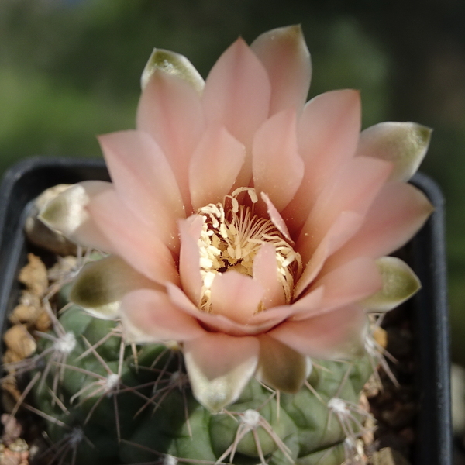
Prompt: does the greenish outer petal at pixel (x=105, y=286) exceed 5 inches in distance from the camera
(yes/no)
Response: No

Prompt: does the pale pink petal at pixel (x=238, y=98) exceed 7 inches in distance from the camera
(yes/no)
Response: No

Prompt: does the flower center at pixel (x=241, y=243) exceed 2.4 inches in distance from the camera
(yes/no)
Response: Yes

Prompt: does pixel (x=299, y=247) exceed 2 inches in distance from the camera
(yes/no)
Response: Yes

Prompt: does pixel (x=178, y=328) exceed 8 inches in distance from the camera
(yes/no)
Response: No

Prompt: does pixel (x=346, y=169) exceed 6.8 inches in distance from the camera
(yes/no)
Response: No

